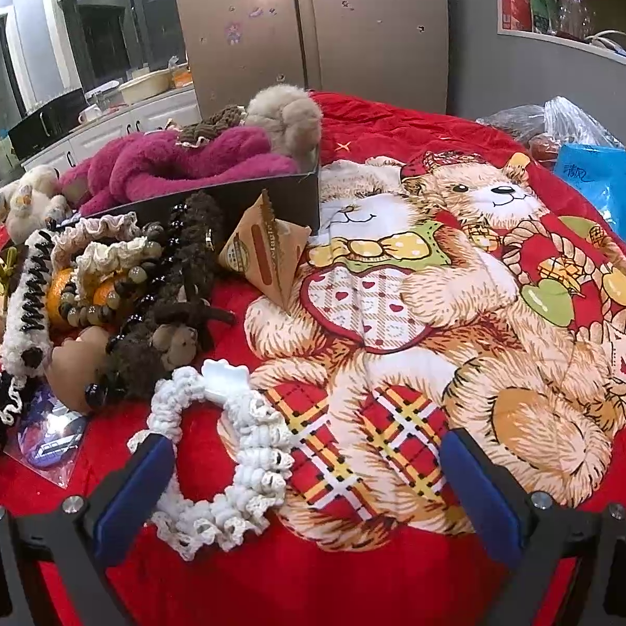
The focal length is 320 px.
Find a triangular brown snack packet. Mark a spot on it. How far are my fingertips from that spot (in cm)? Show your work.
Where the fingertips would meet: pixel (310, 428), depth: about 12.9 cm
Triangular brown snack packet: pixel (265, 247), depth: about 14.6 cm
Forward = object depth - fingertip depth = 14.6 - 12.9 = 1.7 cm
Right of the fingertips: about -2.1 cm
Down from the fingertips: about -8.0 cm
Distance = sqrt(forward^2 + right^2 + down^2) = sqrt(1.7^2 + (-2.1)^2 + (-8.0)^2) = 8.4 cm
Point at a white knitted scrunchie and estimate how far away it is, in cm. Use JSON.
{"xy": [187, 525], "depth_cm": 8.7}
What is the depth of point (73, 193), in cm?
23.3
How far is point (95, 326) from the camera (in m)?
0.13
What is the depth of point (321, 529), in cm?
9.2
